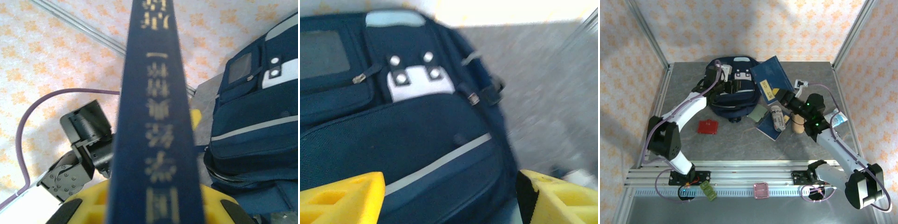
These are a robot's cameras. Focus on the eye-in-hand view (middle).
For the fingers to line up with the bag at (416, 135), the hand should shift 4.1 cm left.
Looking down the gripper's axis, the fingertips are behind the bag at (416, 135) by 12.6 cm.
